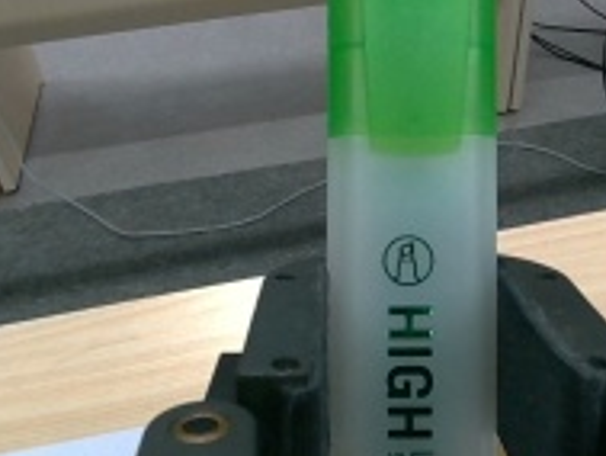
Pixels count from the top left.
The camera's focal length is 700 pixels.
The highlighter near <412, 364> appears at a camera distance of 88 mm.
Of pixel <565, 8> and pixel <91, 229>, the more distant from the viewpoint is pixel <565, 8>.
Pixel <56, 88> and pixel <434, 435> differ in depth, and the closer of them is pixel <434, 435>.
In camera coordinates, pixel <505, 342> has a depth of 89 mm.
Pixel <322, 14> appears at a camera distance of 2258 mm.
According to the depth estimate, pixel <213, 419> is 72 mm from the camera.
